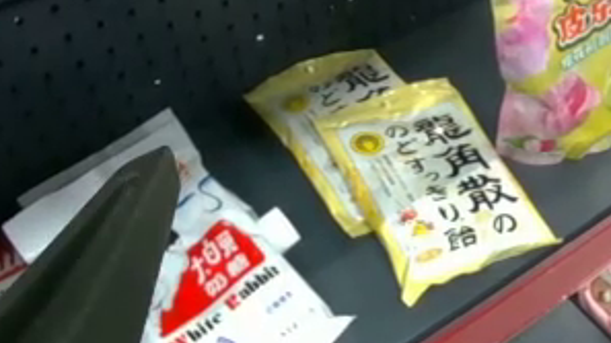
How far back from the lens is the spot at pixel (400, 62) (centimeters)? Approximately 64.8 centimeters.
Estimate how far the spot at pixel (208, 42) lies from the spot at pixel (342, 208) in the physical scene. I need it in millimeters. About 180 millimeters.
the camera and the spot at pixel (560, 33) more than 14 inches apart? yep
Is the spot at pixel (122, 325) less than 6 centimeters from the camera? nope
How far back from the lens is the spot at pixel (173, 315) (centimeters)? 45.6 centimeters, roughly.
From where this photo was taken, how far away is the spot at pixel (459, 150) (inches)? Close to 21.5 inches.
